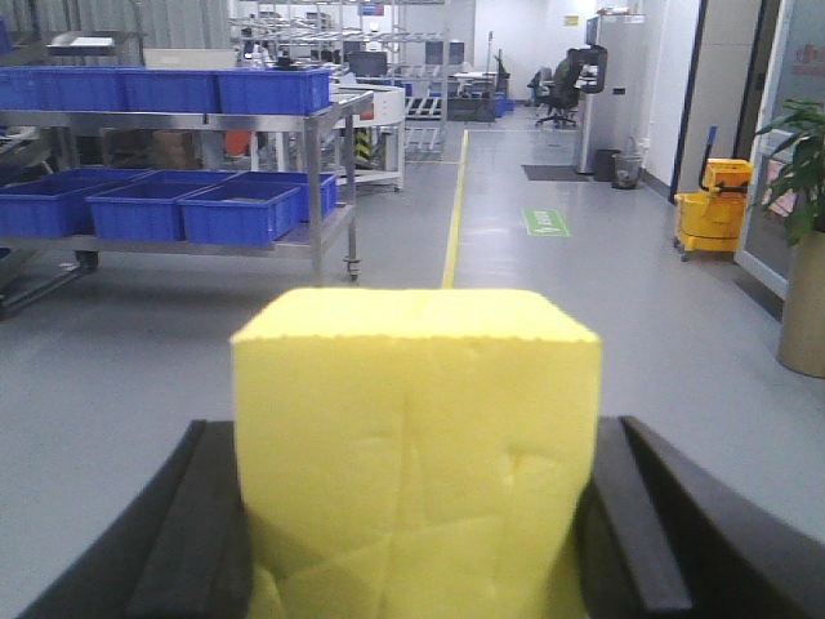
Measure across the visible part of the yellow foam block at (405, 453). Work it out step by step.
Physical span ≈ 5.0 cm
Edge pixels: (236, 453), (593, 453)
Apparent span = 593 - 236 = 357 px
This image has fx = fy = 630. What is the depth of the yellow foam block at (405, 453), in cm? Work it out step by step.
Distance from the camera = focal length * physical span / apparent span = 630 * 5.0 / 357 = 8.8 cm
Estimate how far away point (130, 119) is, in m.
2.36
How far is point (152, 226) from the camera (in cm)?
242.0
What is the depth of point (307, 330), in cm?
8.4
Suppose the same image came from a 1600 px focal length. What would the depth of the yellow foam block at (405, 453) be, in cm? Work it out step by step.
Distance from the camera = focal length * physical span / apparent span = 1600 * 5.0 / 357 = 22.4 cm
